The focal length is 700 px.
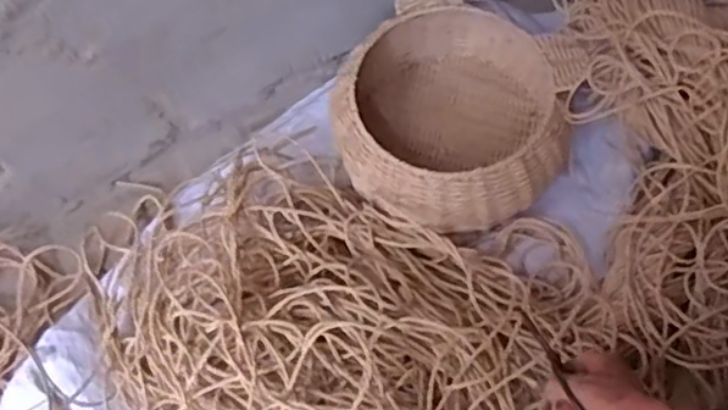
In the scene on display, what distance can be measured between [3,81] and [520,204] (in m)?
0.607

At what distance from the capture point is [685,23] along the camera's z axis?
0.757 metres

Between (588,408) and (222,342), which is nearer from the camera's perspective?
(588,408)

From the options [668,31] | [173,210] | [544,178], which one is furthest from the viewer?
[173,210]

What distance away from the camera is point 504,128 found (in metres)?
1.013

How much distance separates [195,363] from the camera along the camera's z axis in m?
0.812

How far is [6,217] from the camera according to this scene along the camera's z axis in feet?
3.236

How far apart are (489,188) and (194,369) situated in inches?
15.87

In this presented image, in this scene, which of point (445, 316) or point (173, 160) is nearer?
point (445, 316)

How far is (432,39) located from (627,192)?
36.2cm

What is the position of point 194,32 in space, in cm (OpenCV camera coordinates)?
(-20.7, -21.2, 92.1)

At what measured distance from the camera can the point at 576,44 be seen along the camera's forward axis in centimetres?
91.4

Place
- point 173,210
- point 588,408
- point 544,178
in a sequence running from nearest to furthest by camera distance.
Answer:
1. point 588,408
2. point 544,178
3. point 173,210

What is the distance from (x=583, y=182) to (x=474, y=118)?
18.6cm

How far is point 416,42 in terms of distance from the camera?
1.052 m

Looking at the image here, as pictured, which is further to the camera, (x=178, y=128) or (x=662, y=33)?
(x=178, y=128)

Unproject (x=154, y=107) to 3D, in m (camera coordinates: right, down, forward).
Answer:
(-0.276, -0.127, 0.987)

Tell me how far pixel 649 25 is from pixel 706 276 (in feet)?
0.963

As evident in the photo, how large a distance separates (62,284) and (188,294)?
0.758ft

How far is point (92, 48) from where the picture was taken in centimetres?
85.3

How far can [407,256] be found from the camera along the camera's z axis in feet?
2.886

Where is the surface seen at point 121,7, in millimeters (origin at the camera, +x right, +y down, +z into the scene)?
(-266, -217, 836)

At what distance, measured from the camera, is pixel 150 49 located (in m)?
0.903
